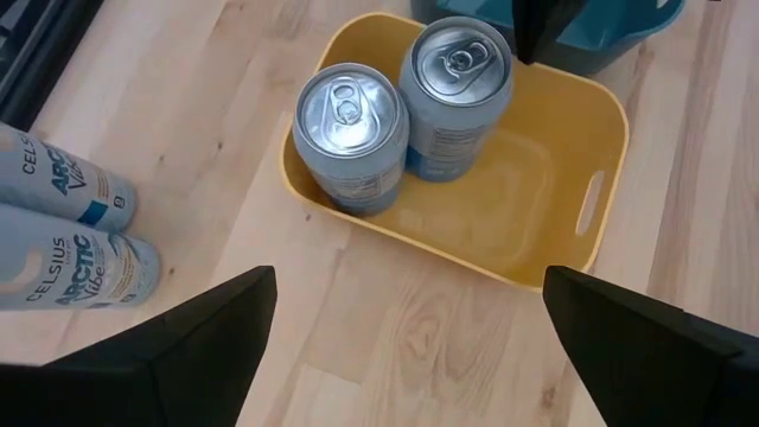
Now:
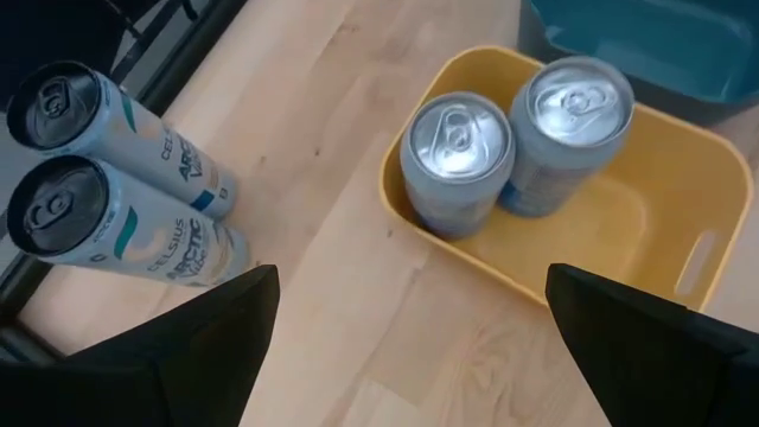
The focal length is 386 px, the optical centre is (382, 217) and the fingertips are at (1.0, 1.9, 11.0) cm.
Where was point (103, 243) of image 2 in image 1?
out of view
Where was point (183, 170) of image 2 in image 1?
[57, 182]
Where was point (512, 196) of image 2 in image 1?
[421, 163]
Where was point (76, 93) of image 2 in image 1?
out of view
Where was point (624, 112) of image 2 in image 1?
[504, 66]
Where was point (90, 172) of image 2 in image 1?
out of view
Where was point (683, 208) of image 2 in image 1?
[576, 152]
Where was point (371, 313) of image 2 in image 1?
[300, 301]
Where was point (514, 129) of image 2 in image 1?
[403, 96]
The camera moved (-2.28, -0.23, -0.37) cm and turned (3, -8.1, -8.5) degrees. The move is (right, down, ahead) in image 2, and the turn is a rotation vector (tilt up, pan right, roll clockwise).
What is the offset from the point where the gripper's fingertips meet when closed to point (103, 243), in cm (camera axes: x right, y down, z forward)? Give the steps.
Match in image 1: out of view, so can't triangulate
Estimated depth ≈ 18.9 cm
Right of the camera ≈ -13.9 cm
Down from the camera ≈ 1.3 cm
From the fingertips = (right, down, depth) - fingertips = (-13.9, 1.3, 18.9) - (1.0, 1.9, 11.0) = (-14.9, -0.6, 7.9) cm
Between the fingers? no
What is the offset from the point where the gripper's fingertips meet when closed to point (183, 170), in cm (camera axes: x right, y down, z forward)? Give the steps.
Match in image 1: (57, 182)
Lens distortion: small
Corrected for the turn = (57, 182) rotated by (-3, 8.1, 8.5) degrees = (148, 166)
Shift in x = 148 - 183 = -35 px
Pixels from centre = 148 - 382 = -234 px
Depth = (focal length * move right - pixels from centre * move ahead) / shift = (386 * (-2.28) - (-234) * (-0.37)) / (-35) = (-880.08 - 86.58) / (-35) = -966.66 / (-35) = 27.6 cm
Right of the camera ≈ -14.4 cm
Down from the camera ≈ -3.4 cm
From the fingertips = (right, down, depth) - fingertips = (-14.4, -3.4, 27.6) - (1.0, 1.9, 11.0) = (-15.4, -5.3, 16.6) cm
Between the fingers? no
